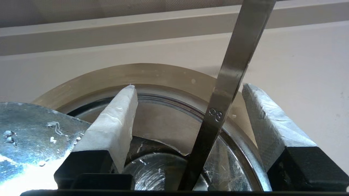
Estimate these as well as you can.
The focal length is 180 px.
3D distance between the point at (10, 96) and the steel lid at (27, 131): 4 in
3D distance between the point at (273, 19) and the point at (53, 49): 12 in
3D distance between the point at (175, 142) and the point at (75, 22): 8 in
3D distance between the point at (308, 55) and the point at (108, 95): 9 in
